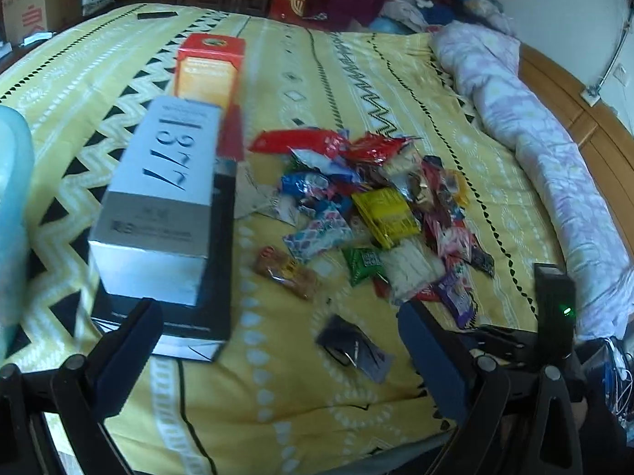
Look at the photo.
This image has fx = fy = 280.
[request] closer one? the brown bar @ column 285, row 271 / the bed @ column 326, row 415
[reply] The bed.
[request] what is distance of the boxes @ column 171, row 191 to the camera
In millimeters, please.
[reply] 147 millimeters.
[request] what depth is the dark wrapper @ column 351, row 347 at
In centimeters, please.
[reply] 24.8 centimeters.
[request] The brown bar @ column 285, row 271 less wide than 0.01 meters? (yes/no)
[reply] No.
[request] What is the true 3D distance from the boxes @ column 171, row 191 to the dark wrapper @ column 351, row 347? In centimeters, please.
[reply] 21.5 centimeters.
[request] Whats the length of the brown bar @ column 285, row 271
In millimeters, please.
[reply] 70 millimeters.
